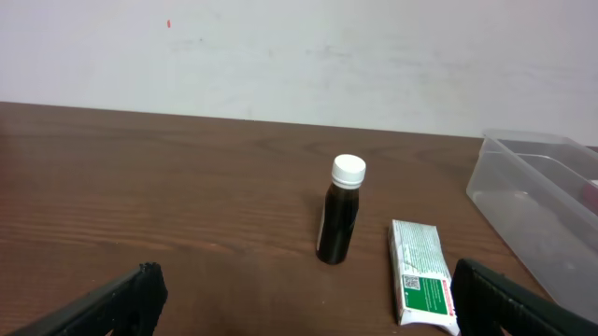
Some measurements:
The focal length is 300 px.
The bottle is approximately 3.1 centimeters in width.
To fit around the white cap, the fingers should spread 2.7 centimeters.
